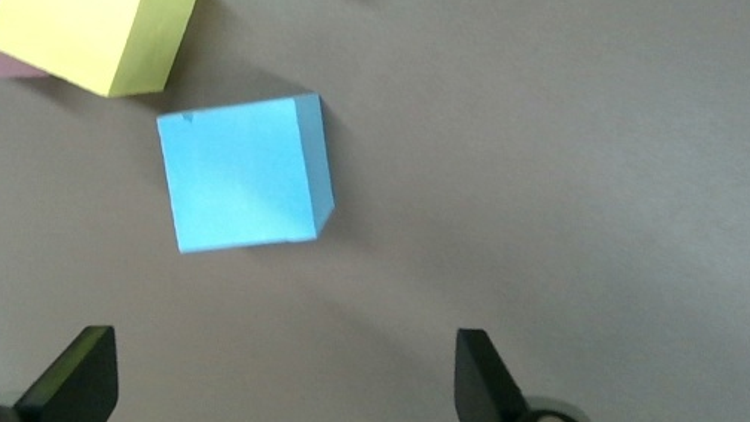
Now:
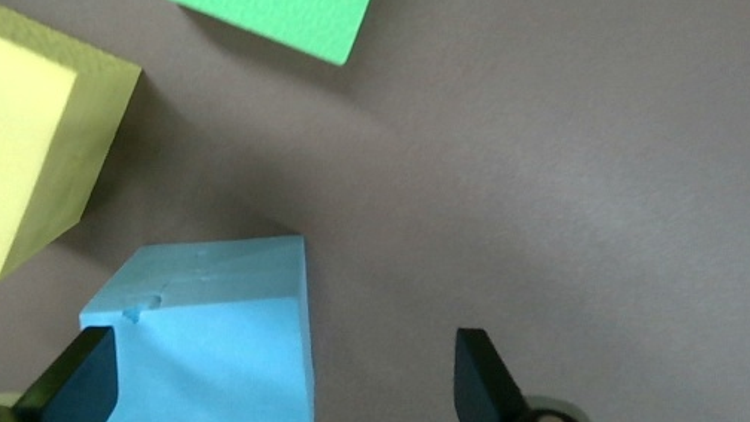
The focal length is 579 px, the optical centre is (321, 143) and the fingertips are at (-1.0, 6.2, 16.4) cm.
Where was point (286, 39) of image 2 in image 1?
out of view
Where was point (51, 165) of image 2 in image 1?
[139, 25]
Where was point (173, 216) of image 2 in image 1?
[228, 85]
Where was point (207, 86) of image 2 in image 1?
out of view
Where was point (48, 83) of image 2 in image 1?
out of view
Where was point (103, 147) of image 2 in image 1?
[178, 32]
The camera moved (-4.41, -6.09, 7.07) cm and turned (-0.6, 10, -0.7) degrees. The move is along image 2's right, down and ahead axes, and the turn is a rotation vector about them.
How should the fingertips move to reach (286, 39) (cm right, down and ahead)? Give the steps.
Same point in image 1: out of view, so can't triangulate
Depth ≈ 14.6 cm
Right of the camera = (x − centre x) × depth ÷ focal length = (286 − 321) × 14.6 ÷ 579 = -0.9 cm
Down from the camera = (y − centre y) × depth ÷ focal length = (39 − 143) × 14.6 ÷ 579 = -2.6 cm
From the fingertips = (right, down, depth) − fingertips = (-0.9, -2.6, 14.6) − (-1.0, 6.2, 16.4) = (0.1, -8.8, -1.8) cm
Between the fingers? no
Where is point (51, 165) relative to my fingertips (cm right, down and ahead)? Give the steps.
Same point in image 1: (139, 25)
Lens distortion: small
Without the rotation = (139, 25) rotated by (0.6, -10, 0.7) degrees = (21, 7)
Disparity in y = 7 − 165 = -158 px
Pixels from centre = 7 − 143 = -136 px
Depth = (focal length × move down − pixels from centre × move ahead) ÷ disparity = (579 × (-6.09) − (-136) × 7.07) ÷ (-158) = (-3526.11 − (-961.52)) ÷ (-158) = -2564.59 ÷ (-158) = 16.2 cm
Right of the camera = (x − centre x) × depth ÷ focal length = (51 − 321) × 16.2 ÷ 579 = -7.6 cm
Down from the camera = (y − centre y) × depth ÷ focal length = (165 − 143) × 16.2 ÷ 579 = 0.6 cm
From the fingertips = (right, down, depth) − fingertips = (-7.6, 0.6, 16.2) − (-1.0, 6.2, 16.4) = (-6.6, -5.6, -0.2) cm
Between the fingers? no
